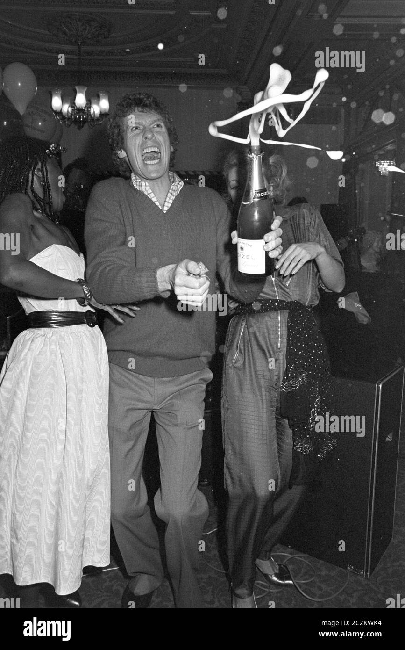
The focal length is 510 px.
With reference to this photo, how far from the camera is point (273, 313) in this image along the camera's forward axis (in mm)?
1717

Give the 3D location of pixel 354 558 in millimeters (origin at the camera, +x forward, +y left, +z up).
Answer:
(2023, -604, -927)

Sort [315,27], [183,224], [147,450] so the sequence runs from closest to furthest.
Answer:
[183,224]
[147,450]
[315,27]

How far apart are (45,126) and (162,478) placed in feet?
9.29

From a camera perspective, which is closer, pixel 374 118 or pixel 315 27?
pixel 315 27

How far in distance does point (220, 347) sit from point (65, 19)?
504cm

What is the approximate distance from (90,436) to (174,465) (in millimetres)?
282

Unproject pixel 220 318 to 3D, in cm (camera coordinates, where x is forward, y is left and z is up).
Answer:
(274, -10, 3)

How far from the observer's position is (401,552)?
218 cm

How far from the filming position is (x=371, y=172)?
308 inches

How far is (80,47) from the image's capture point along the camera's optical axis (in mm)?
6402

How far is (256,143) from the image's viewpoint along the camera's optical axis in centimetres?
139

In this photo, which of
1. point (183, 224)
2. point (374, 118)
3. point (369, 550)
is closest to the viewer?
point (183, 224)

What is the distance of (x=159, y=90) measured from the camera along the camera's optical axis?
7.96 m

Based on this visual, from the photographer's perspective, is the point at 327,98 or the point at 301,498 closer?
the point at 301,498

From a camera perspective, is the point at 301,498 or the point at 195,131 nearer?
the point at 301,498

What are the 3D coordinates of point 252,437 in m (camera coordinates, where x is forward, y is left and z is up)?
(1.66, -0.16, -0.37)

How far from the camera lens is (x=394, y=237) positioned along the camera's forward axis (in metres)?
6.47

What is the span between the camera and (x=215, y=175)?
704 cm

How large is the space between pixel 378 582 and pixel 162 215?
162 cm

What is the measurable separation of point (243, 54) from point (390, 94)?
2072mm

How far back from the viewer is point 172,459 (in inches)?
62.7

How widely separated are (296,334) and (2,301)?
155cm
